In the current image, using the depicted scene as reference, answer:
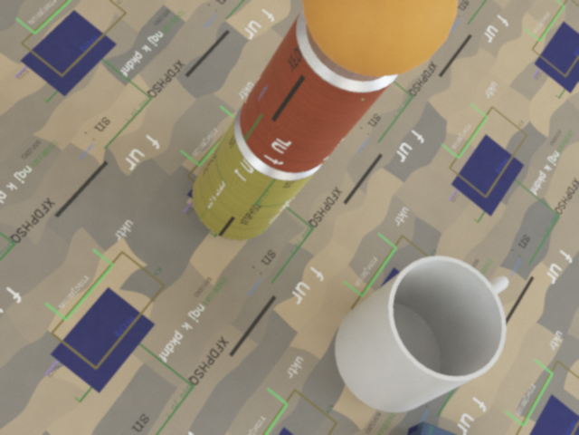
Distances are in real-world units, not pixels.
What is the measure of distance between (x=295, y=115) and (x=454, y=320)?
9.55 inches

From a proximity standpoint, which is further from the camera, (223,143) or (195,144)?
(195,144)

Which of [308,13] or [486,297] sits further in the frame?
[486,297]

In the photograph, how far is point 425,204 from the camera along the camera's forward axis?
2.901ft

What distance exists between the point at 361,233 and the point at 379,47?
0.316 m

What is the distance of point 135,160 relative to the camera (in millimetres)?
815

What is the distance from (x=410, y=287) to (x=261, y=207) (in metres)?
0.133

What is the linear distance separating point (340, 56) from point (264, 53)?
1.067ft

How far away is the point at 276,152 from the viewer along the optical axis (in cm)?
68.6

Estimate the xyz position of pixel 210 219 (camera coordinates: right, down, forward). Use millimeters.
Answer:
(-58, 2, 797)

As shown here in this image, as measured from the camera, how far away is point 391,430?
0.802 meters

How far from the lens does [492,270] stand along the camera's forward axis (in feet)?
2.892

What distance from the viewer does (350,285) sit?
83.5 centimetres

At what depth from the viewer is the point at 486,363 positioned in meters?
0.739

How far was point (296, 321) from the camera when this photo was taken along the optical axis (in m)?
0.809

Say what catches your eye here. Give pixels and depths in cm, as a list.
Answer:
- can (304,104): 63.1 cm

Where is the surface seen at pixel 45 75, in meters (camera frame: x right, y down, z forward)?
(-0.182, -0.106, 0.816)

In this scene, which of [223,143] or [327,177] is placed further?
[327,177]
